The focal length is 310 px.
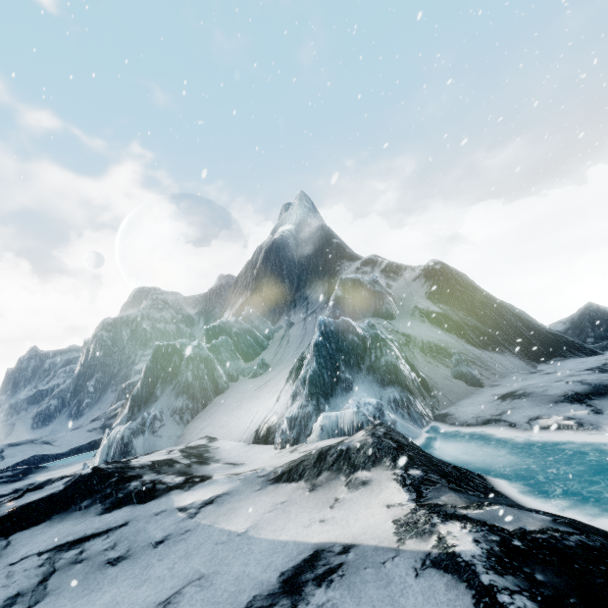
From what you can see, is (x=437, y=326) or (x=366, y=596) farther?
(x=437, y=326)

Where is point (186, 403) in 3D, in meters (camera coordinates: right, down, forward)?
(-7.91, 6.72, 21.23)

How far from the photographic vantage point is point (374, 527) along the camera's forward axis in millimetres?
4972

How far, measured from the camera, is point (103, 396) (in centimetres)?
5529

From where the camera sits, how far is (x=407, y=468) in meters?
6.59

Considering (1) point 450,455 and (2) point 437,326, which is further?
(2) point 437,326

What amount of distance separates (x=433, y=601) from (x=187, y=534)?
561 cm

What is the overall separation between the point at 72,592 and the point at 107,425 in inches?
1564

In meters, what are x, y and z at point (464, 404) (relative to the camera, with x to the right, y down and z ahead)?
(7.54, 4.73, 14.75)

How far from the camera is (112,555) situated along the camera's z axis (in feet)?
21.3

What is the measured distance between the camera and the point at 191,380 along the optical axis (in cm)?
2245

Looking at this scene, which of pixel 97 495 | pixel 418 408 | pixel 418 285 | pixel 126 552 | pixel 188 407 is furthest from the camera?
pixel 418 285

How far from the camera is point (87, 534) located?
736cm

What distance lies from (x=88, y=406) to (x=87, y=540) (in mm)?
58391

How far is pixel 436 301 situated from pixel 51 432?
2430 inches

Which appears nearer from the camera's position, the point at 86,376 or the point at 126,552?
the point at 126,552

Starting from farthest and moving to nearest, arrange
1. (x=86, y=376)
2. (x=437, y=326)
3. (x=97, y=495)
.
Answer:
(x=86, y=376) > (x=437, y=326) > (x=97, y=495)

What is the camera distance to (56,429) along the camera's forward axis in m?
52.0

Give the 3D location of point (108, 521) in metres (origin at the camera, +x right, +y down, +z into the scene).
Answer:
(-4.91, 5.45, 7.90)

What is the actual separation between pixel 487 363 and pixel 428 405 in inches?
264

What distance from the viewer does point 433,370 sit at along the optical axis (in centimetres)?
1842

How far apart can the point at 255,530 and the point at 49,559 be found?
443cm

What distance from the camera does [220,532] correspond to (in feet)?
21.4
